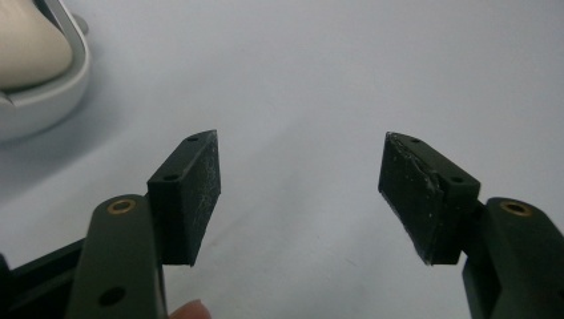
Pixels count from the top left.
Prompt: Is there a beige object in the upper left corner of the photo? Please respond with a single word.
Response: Yes

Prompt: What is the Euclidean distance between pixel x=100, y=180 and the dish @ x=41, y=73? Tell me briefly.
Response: Pixel x=100, y=180 and the dish @ x=41, y=73 are 5.7 cm apart.

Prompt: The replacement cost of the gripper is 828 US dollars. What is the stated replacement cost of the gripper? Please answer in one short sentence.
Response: The replacement cost is 828 US dollars.

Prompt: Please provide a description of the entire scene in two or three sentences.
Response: Two black gripper jaws extend into view from the lower left and lower right over a plain, pale surface. In the upper left corner, a light grey container with a rounded rim holds a smooth beige item and is only partly in view. A small, rounded, skin-toned shape is visible at the bottom edge.

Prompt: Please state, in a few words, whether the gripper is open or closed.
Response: The gripper is open.

